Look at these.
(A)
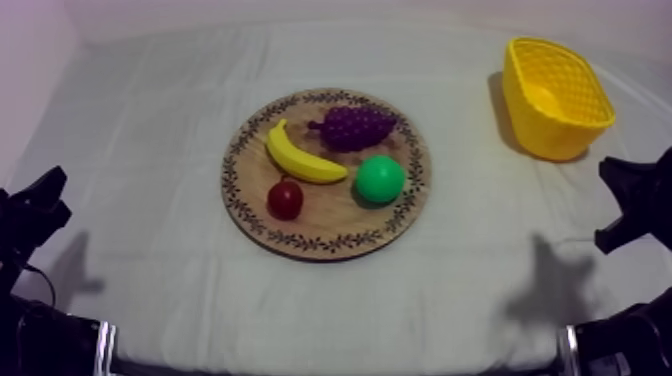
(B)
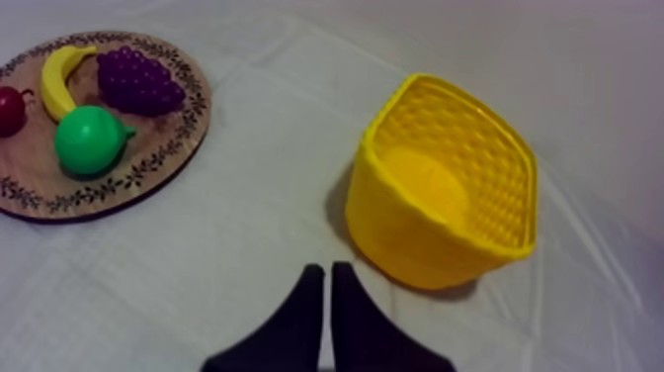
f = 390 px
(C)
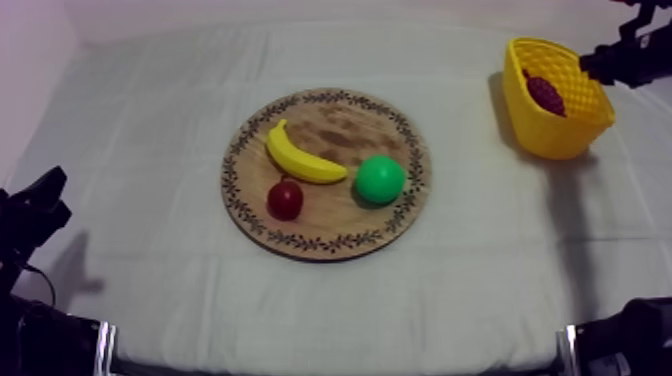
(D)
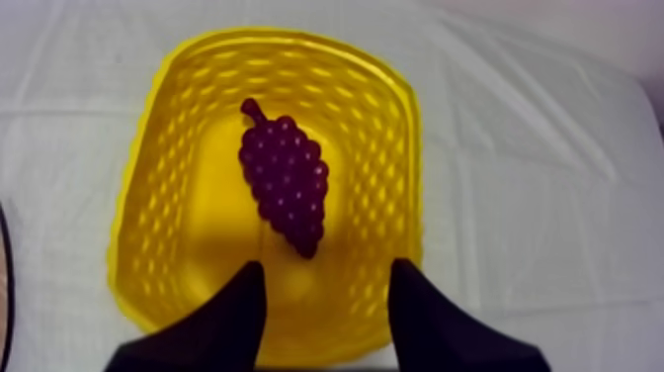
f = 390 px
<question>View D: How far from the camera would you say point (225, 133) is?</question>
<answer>approx. 32.0 centimetres</answer>
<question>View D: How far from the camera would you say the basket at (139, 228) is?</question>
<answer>approx. 20.7 centimetres</answer>
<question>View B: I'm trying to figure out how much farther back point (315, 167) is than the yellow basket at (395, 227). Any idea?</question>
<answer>approx. 11.1 centimetres</answer>
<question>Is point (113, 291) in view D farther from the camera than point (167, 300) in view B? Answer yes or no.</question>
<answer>no</answer>
